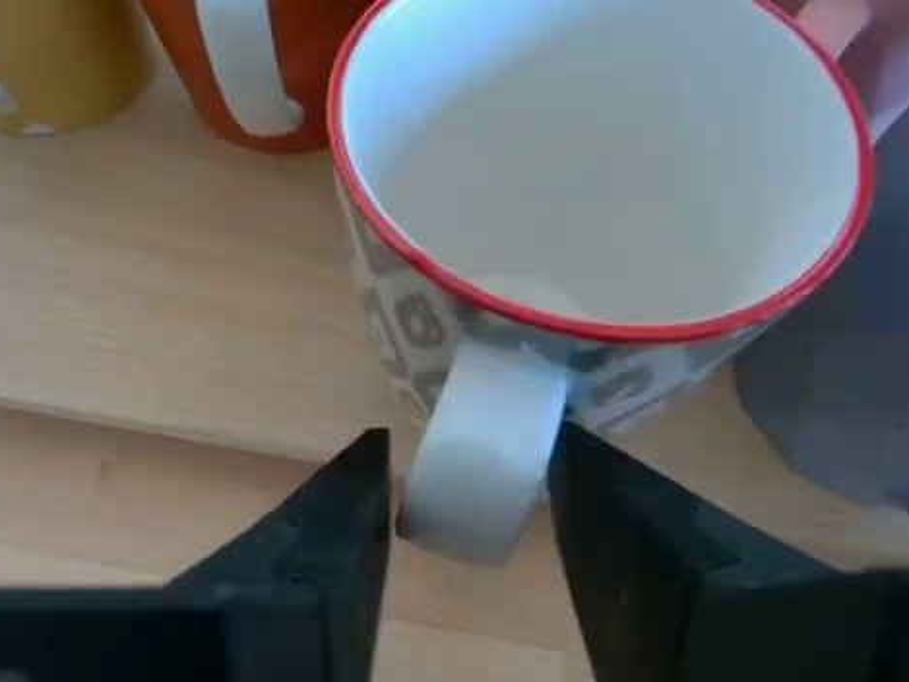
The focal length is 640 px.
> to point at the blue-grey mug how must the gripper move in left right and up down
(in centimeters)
Right: 8.7 centimetres; up: 0.5 centimetres
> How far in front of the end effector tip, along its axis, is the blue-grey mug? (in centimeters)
2.4 centimetres
